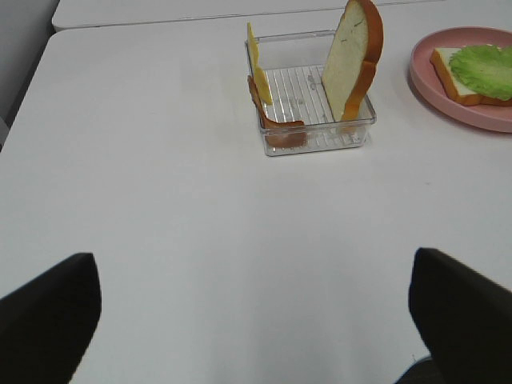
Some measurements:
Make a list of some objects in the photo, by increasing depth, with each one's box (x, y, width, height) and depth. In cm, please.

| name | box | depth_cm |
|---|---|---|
| bread slice | [322, 0, 61, 121] | 46.3 |
| green lettuce | [450, 45, 62, 56] | 51.6 |
| yellow cheese slice | [247, 22, 26, 83] | 54.0 |
| bread slice | [430, 47, 82, 59] | 55.5 |
| pink plate | [410, 27, 102, 106] | 55.5 |
| clear plastic basket | [256, 30, 120, 126] | 59.3 |

